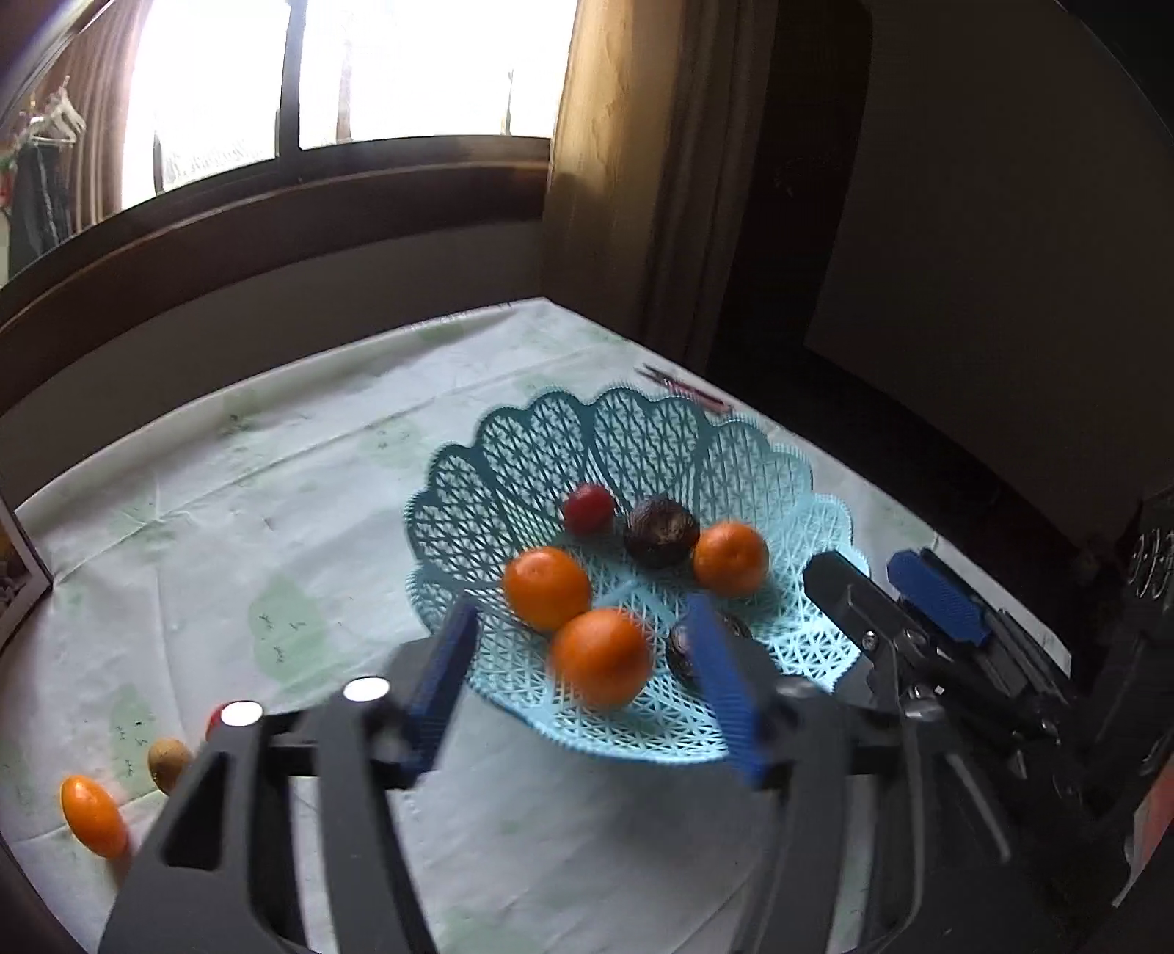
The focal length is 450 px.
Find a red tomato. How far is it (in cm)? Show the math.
Pixel: (588, 511)
Endpoints: (562, 513), (614, 504)
Size in the image = √((614 - 562)² + (513 - 504)²) = 53 px
True size ≈ 2.9 cm
Depth = focal length × true size / size in the image = 450 × 2.9 / 53 = 24.6 cm
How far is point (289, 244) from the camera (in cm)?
46.8
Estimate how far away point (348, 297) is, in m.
0.576
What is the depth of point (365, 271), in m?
0.572
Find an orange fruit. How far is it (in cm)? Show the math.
Pixel: (544, 584)
Endpoints: (512, 608), (579, 566)
Size in the image = √((579 - 512)² + (608 - 566)²) = 79 px
True size ≈ 3.5 cm
Depth = focal length × true size / size in the image = 450 × 3.5 / 79 = 19.9 cm
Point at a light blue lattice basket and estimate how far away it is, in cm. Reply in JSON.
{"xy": [491, 498], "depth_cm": 23.4}
